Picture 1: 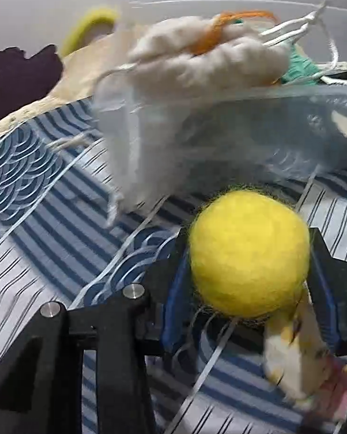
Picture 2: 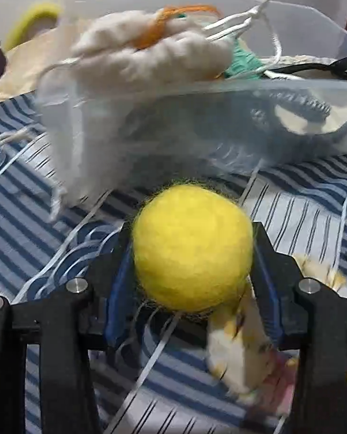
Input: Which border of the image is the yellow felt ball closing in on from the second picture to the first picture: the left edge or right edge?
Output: right edge
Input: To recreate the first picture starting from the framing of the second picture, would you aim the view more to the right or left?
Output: left
